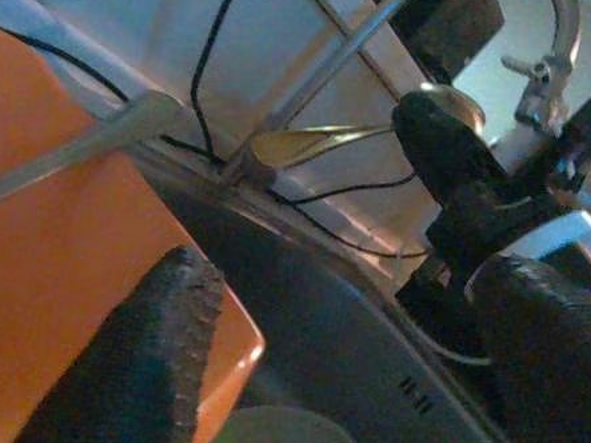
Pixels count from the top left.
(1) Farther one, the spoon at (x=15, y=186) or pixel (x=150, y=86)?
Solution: Pixel (x=150, y=86)
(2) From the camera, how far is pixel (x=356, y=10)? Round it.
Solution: About 21 in
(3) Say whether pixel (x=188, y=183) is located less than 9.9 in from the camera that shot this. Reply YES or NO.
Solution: NO
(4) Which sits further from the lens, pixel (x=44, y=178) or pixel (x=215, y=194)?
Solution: Pixel (x=215, y=194)
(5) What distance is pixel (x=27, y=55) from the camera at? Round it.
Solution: About 8 in
